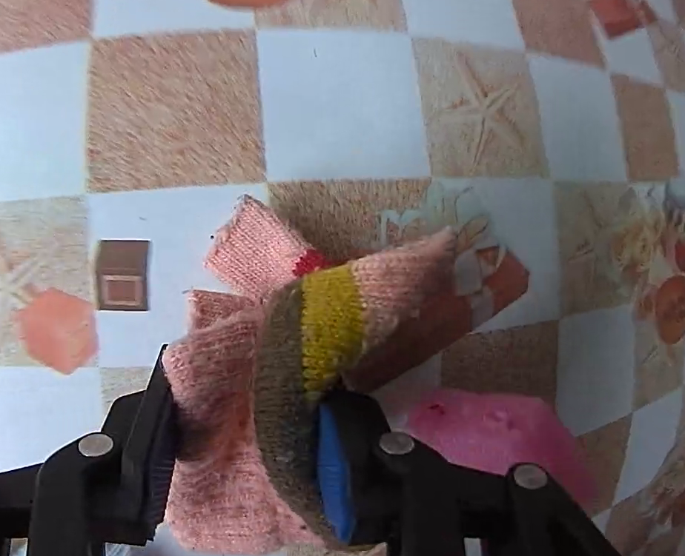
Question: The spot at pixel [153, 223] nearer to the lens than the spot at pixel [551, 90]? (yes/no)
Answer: yes

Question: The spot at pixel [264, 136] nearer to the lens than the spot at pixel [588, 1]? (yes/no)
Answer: yes

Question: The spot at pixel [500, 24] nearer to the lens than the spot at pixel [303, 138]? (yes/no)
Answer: no

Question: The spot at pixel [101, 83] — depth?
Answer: The distance between the lens and the spot at pixel [101, 83] is 13.8 cm.

